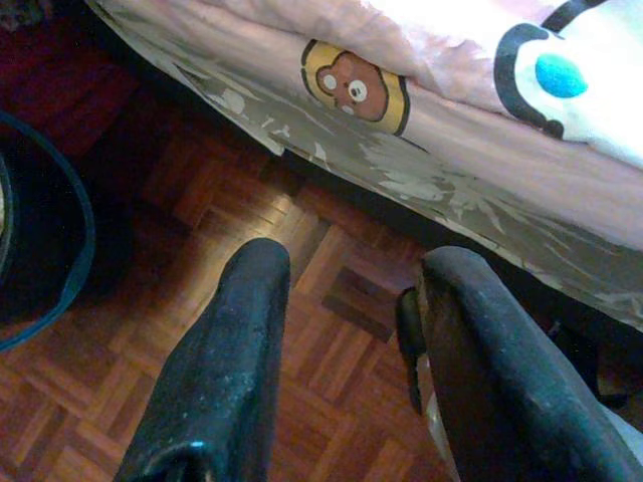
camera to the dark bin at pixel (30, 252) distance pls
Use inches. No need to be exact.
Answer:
18
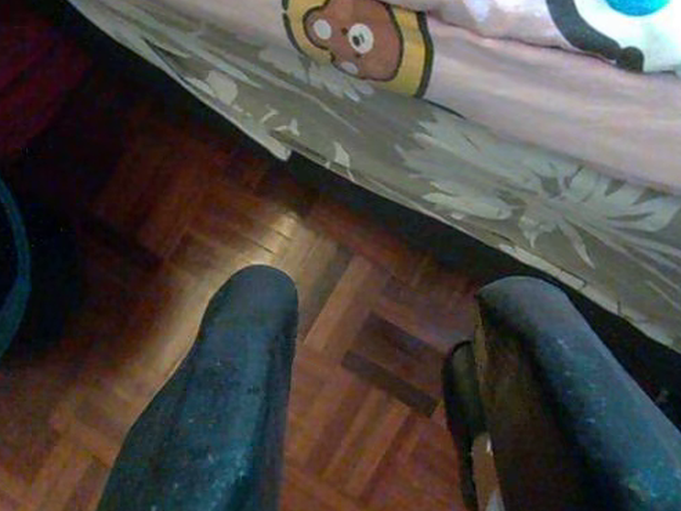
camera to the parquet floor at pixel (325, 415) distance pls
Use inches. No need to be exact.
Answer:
27
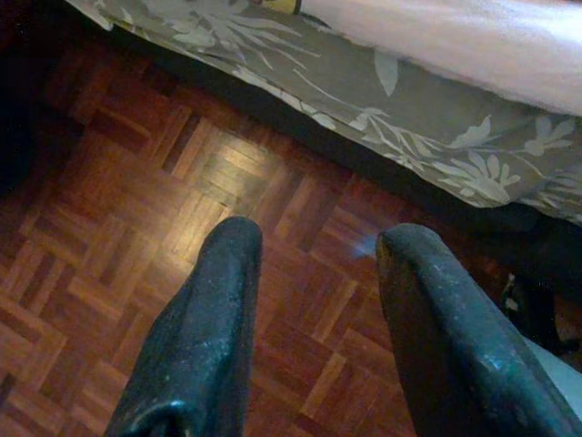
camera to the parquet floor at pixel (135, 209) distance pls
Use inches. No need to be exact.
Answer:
29
